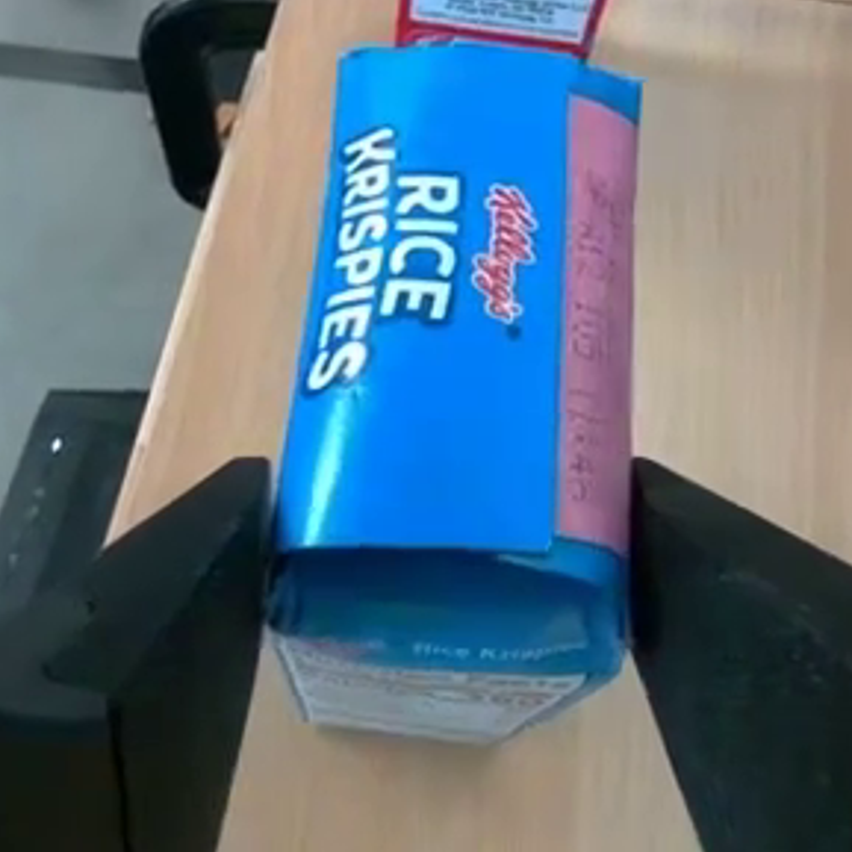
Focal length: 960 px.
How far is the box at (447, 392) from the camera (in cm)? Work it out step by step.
Actual size ≈ 3.4 cm
Opposite edges: (296, 388), (626, 398)
Size in pixels = √((626 - 296)² + (398 - 388)²) = 330 px
Depth = focal length × actual size / size in pixels = 960 × 3.4 / 330 = 9.9 cm
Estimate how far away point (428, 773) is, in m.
0.19
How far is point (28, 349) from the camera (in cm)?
137.0
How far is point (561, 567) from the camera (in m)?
0.09
